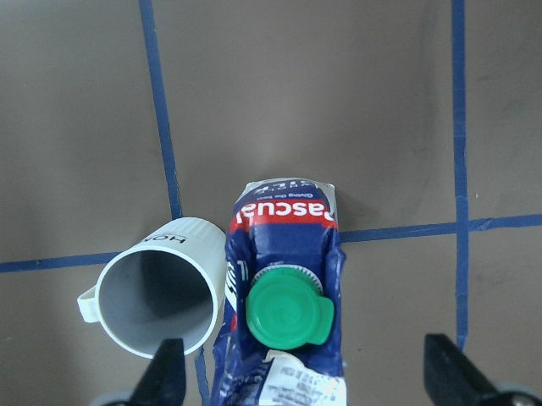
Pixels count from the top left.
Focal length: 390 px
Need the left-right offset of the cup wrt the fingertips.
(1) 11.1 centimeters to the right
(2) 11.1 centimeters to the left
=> (2) 11.1 centimeters to the left
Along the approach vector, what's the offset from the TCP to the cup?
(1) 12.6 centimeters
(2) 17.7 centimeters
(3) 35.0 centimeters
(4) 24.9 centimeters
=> (2) 17.7 centimeters
